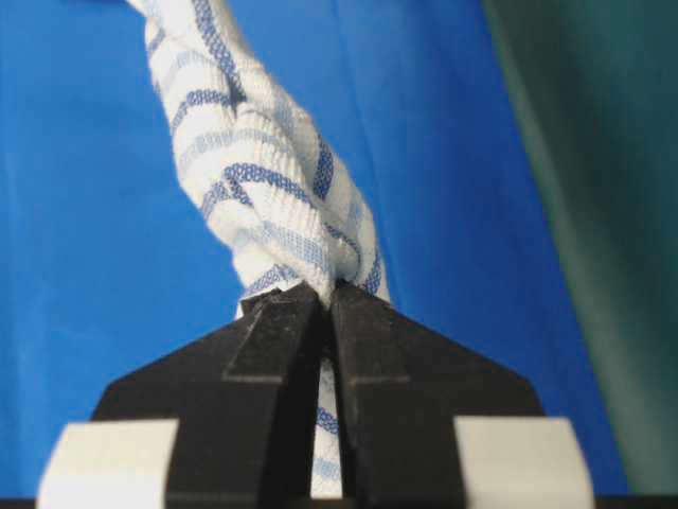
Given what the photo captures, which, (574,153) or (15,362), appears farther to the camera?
(574,153)

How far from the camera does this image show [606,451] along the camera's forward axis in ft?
1.715

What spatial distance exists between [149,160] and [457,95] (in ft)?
0.931

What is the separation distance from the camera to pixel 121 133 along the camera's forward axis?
54.1 cm

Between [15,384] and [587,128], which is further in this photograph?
[587,128]

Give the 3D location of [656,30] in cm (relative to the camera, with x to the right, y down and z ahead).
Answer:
(22.2, -16.1, 47.4)

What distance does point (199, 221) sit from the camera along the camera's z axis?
52.5cm

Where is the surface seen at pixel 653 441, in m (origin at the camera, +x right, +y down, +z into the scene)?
(0.238, 0.132, 0.514)

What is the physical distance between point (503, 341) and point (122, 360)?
0.941 ft

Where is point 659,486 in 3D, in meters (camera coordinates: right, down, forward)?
(0.238, 0.163, 0.504)

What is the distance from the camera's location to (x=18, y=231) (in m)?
0.492

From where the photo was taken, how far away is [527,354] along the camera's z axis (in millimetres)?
541

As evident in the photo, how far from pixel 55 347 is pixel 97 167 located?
0.143 m

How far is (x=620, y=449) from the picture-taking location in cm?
52.6

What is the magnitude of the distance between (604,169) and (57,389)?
437 millimetres

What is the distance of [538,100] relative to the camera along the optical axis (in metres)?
0.616

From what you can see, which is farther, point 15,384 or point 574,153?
point 574,153

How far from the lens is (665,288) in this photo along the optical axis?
0.499 metres

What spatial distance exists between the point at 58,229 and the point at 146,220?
62mm

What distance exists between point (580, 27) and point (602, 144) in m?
0.097

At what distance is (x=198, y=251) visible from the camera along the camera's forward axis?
51.5 cm
